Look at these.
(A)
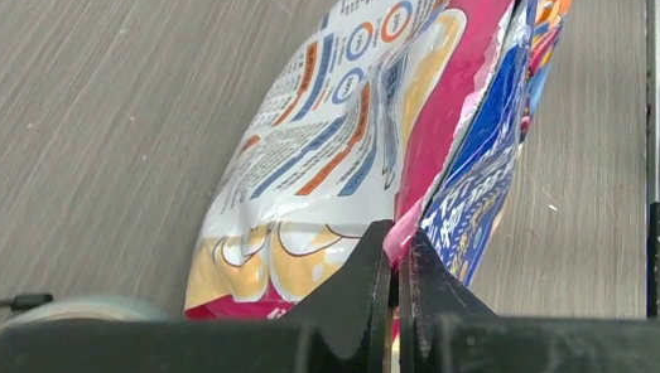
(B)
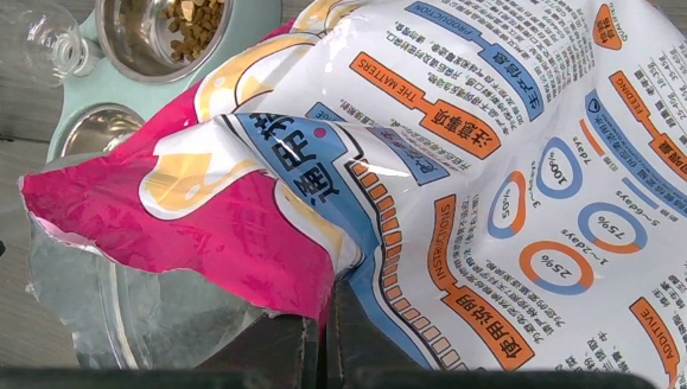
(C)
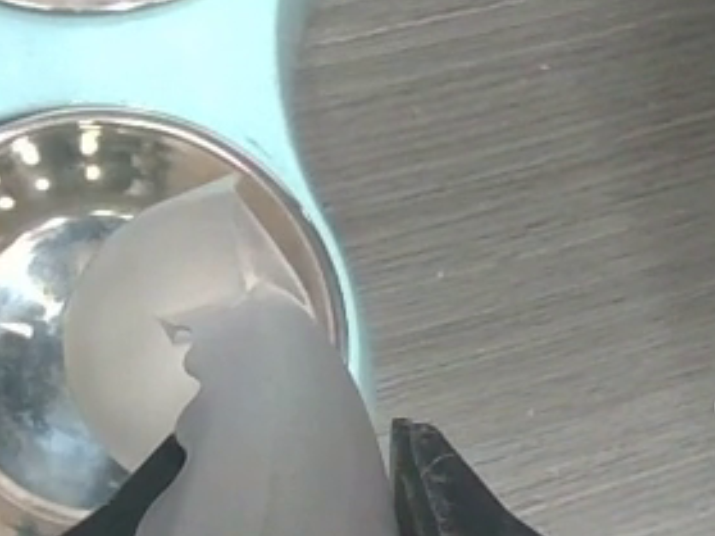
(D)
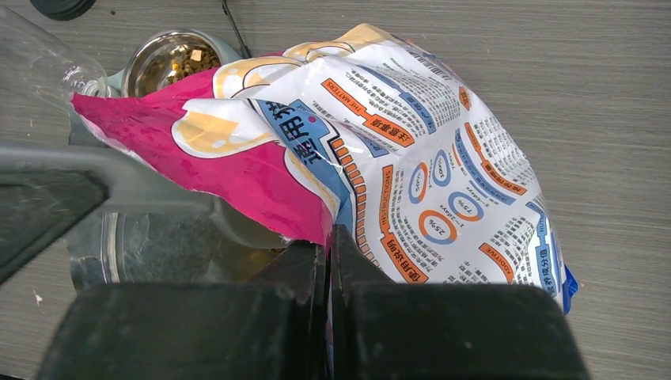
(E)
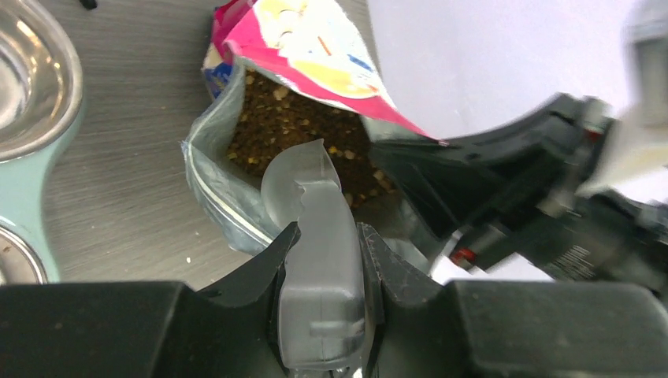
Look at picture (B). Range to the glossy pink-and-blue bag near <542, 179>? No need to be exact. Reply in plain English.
Its depth is about 19 centimetres.
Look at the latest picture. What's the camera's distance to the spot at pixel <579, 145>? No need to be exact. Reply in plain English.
Estimated at 15 centimetres.
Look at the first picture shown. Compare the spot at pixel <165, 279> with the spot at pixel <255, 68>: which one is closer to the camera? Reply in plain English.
Pretty sure it's the spot at pixel <165, 279>.
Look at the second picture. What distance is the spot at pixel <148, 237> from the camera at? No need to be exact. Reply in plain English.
13 centimetres or so.
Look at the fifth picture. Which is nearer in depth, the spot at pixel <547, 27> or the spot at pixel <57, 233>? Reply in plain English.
The spot at pixel <57, 233> is closer to the camera.
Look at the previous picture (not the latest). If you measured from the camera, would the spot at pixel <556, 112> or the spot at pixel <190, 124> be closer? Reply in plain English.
Pretty sure it's the spot at pixel <190, 124>.
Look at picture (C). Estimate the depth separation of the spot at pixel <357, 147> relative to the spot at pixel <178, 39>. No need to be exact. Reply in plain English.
Close to 6 centimetres.
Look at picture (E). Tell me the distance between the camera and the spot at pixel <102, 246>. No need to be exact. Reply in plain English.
Its depth is about 30 centimetres.
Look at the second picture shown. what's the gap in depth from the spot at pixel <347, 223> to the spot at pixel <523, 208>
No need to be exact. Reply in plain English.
4 centimetres more distance.
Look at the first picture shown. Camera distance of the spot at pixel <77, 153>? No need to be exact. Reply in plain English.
44 centimetres, roughly.
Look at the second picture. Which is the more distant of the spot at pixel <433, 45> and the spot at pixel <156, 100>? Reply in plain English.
The spot at pixel <156, 100>.
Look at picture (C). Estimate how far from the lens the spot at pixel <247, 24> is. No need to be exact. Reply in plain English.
That's 29 centimetres.
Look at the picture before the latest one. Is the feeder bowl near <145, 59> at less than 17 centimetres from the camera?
no
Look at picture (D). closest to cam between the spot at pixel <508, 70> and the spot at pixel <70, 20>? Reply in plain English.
The spot at pixel <508, 70> is nearer the lens.
